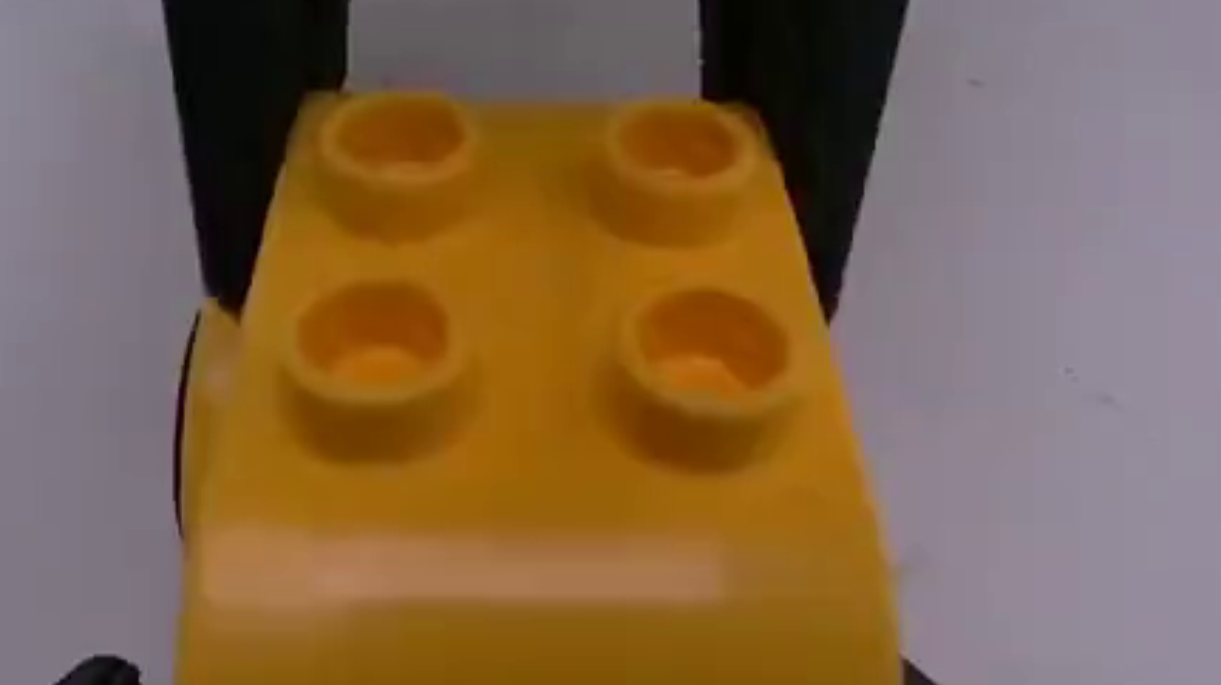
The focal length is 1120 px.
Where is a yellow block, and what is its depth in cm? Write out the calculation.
Pixel: (536, 658)
Edges: (191, 536), (876, 536)
Size in the image = 876 − 191 = 685 px
Physical size ≈ 3.8 cm
Distance from the camera = focal length × physical size / size in the image = 1120 × 3.8 / 685 = 6.2 cm
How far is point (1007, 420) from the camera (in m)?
0.136
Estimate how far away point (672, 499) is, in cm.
6.4
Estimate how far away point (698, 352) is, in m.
0.072
